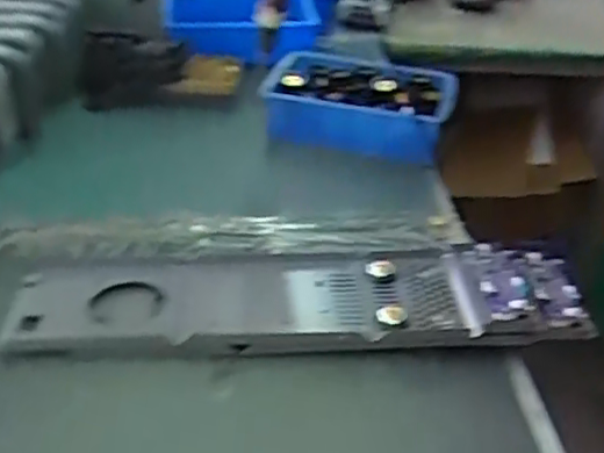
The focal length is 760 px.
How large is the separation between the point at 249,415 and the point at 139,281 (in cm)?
24.4

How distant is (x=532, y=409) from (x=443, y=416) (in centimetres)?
9.5

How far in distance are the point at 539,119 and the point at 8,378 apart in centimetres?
132.4

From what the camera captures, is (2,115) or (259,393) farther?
(2,115)

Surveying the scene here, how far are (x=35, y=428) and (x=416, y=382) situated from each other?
1.235 ft

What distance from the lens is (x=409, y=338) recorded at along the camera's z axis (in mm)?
791

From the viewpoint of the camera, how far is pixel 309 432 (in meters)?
0.71

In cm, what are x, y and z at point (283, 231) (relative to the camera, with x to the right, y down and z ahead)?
(-2.4, 0.7, 98.7)

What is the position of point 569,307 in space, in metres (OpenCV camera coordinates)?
(0.289, 0.087, 0.812)

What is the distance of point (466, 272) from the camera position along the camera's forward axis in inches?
34.19

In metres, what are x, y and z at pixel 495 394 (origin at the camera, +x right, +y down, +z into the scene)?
(0.196, 0.170, 0.764)

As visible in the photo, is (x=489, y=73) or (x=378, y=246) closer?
(x=378, y=246)

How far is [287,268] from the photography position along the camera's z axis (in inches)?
35.17

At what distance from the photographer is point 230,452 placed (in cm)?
68.9

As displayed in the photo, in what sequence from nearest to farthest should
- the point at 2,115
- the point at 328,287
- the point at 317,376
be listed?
1. the point at 317,376
2. the point at 328,287
3. the point at 2,115

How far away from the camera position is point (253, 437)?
2.307ft

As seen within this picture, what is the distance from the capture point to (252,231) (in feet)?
3.24

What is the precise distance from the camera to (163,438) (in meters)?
0.71

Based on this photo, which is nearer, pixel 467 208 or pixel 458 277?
pixel 458 277

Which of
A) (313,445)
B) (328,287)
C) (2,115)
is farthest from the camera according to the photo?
(2,115)

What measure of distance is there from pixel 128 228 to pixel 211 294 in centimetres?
22.0

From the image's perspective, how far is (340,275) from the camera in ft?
2.88

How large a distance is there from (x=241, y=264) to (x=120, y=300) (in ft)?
0.47
